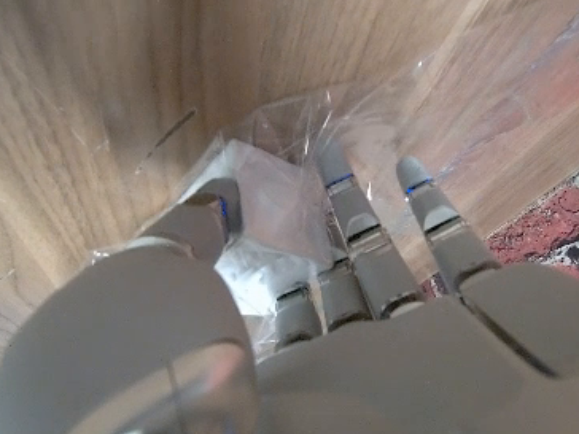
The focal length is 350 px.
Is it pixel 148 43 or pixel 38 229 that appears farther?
pixel 38 229

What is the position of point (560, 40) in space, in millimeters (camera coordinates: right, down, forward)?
(90, -54, 117)

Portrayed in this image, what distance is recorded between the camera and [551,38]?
0.114 m

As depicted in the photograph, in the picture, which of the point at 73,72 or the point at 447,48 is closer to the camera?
the point at 73,72

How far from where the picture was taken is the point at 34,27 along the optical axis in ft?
0.215

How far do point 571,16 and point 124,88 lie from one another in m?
0.131

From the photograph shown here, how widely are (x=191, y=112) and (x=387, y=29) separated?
0.053 m

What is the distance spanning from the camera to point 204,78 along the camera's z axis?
3.31 inches

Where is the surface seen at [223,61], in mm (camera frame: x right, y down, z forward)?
(-15, -32, 82)

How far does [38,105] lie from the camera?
77 millimetres

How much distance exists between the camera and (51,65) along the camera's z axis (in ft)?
0.234

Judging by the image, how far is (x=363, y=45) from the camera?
0.092 metres

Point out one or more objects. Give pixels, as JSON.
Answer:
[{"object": "small white block", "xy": [261, 213]}]

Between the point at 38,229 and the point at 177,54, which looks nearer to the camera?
the point at 177,54

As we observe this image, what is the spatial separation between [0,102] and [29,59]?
0.012 meters

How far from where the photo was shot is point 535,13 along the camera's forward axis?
103 millimetres

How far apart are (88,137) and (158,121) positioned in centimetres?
1.6

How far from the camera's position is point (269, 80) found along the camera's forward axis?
90 mm
